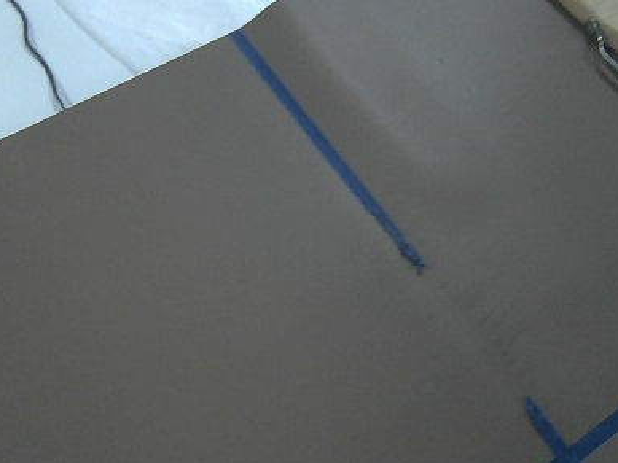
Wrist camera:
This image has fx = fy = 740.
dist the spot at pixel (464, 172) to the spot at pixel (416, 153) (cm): 4
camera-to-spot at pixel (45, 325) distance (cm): 45
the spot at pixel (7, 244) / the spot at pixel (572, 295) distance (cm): 36
